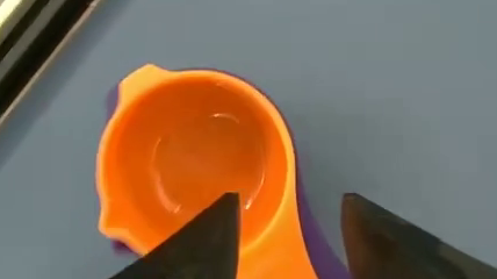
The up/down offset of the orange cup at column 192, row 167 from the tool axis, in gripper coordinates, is 1 inch down.
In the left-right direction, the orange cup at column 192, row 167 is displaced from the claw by 2 inches left.
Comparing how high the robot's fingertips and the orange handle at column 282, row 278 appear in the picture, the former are higher.
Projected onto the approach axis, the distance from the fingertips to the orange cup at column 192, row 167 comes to 3 inches.
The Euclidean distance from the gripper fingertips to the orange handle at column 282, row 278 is 3 inches.
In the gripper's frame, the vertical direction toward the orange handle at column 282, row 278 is down.
